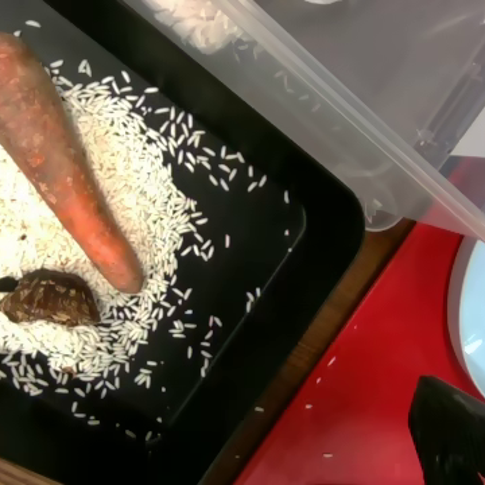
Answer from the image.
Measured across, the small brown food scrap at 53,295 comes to 1 in.
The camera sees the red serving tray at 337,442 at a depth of 11 in.
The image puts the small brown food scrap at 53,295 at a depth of 8 in.
